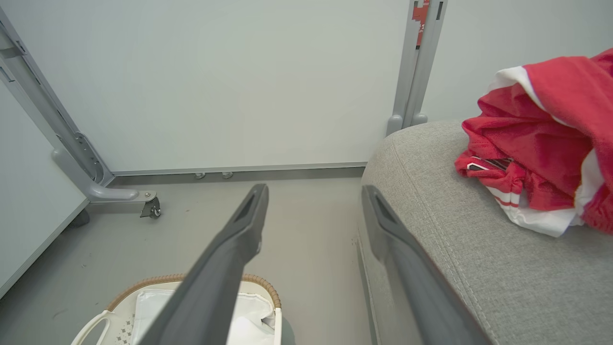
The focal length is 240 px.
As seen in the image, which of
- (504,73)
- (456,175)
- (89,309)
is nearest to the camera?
(504,73)

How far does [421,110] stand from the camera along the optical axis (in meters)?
0.637

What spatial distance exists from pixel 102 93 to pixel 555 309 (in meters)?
0.923

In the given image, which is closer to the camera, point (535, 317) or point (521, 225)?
point (535, 317)

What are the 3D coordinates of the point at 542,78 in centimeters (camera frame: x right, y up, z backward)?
(18.4, 7.3, -17.3)

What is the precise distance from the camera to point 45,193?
22.32 inches

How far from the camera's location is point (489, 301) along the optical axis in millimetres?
179

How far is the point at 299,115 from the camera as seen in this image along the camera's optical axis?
0.653 meters

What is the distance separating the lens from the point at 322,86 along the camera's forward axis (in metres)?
0.603

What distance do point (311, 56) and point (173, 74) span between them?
1.160 feet

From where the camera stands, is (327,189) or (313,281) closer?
(313,281)

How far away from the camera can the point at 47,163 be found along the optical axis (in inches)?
22.60

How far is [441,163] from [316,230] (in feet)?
1.350

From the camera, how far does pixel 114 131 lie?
69.6 cm

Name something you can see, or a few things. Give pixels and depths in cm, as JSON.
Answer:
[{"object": "handle", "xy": [91, 326], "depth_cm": 33.5}]

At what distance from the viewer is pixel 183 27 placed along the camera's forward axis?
526mm

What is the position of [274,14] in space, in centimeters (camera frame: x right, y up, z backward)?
(-6.9, 34.5, -50.9)

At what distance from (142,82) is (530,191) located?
0.785 meters
